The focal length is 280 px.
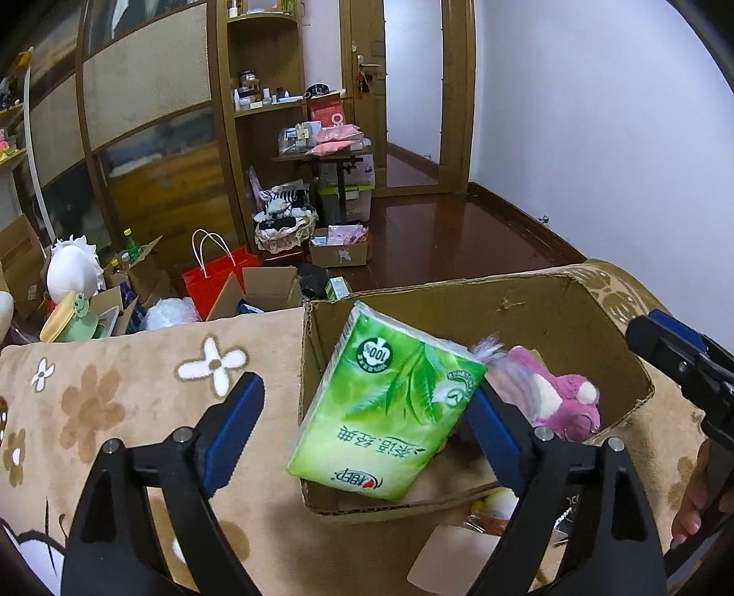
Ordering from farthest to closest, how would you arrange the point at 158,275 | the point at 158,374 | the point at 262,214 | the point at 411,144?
the point at 411,144 > the point at 262,214 > the point at 158,275 > the point at 158,374

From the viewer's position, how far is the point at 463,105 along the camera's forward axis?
1502 millimetres

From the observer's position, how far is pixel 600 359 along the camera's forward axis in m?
0.177

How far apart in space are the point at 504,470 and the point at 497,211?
77.98 inches

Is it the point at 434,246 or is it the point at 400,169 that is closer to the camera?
the point at 434,246

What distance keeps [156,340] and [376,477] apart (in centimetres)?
36.4

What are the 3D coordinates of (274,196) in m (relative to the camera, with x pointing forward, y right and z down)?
(1.152, -0.390, -0.453)

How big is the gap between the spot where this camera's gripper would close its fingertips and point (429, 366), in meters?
0.045

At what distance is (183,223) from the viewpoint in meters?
1.083

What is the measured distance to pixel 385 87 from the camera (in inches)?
53.73

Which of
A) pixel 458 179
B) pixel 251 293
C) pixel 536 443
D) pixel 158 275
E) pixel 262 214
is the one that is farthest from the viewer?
pixel 458 179

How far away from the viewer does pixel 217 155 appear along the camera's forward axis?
0.955 m

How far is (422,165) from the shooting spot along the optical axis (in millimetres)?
1810

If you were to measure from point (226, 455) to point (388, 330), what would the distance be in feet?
0.214

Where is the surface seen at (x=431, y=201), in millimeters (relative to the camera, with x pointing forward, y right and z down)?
(1867, 480, -684)

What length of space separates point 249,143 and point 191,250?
567 millimetres

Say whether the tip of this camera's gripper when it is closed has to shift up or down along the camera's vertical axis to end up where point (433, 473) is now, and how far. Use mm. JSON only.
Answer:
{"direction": "down", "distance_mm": 107}

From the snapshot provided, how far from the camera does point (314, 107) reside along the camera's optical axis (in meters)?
1.235

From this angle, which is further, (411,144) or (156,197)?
(411,144)

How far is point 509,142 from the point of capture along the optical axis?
140.9 centimetres

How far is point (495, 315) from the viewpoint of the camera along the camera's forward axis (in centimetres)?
23.2

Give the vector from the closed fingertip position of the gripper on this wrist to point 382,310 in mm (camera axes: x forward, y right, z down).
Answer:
(80, 15, -27)

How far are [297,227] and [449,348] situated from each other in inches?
42.55

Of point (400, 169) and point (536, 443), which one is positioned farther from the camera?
point (400, 169)

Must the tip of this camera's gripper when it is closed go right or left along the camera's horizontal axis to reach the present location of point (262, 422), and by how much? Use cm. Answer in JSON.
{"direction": "left", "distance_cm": 9.5}

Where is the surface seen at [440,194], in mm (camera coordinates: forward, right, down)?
(1960, 579, -787)

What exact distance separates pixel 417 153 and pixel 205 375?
6.281ft
